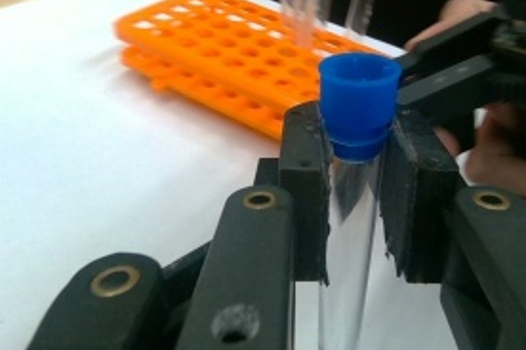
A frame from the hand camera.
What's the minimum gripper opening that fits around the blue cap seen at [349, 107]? 1.7 cm
